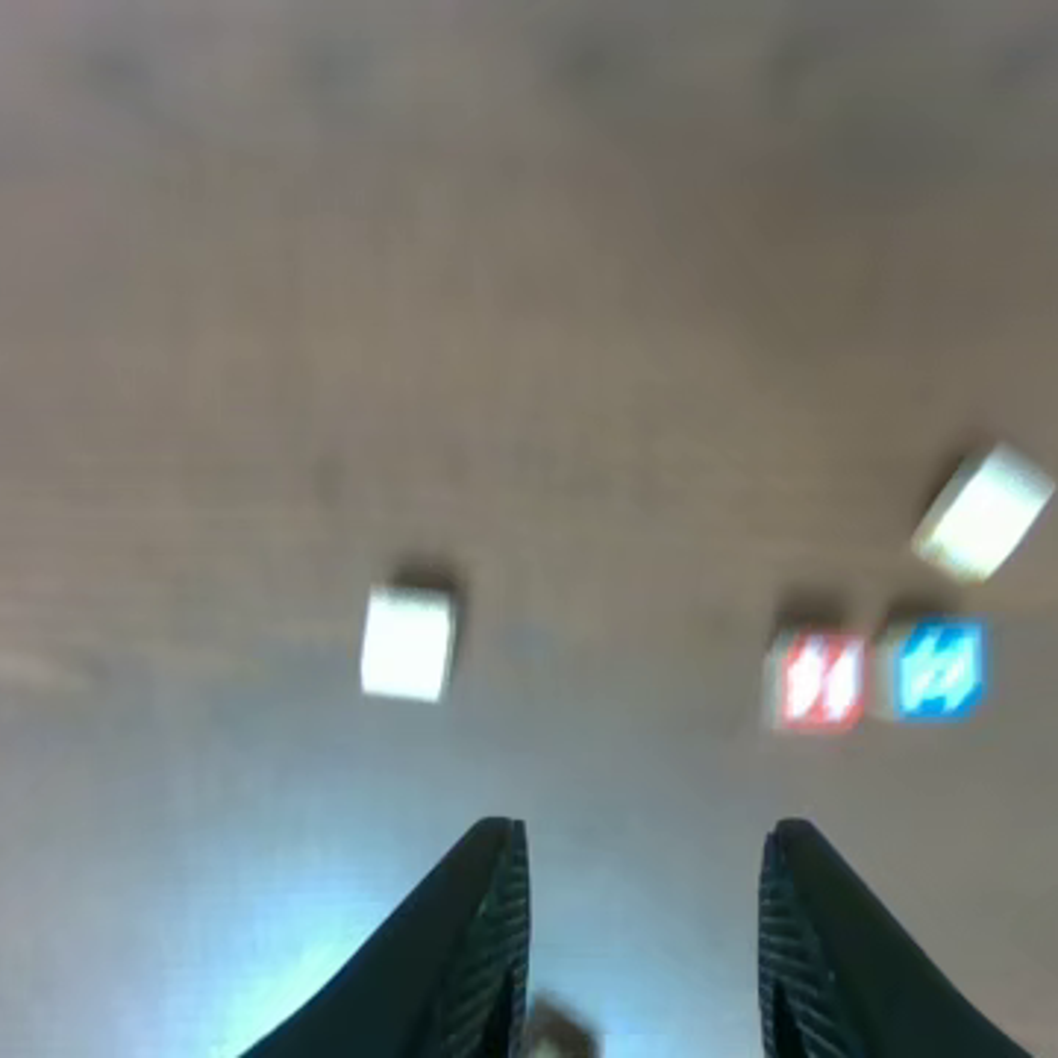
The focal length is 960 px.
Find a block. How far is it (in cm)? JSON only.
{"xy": [991, 501], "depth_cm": 38.0}
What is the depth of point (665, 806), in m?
0.389
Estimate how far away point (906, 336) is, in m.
0.415
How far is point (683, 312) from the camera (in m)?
0.408
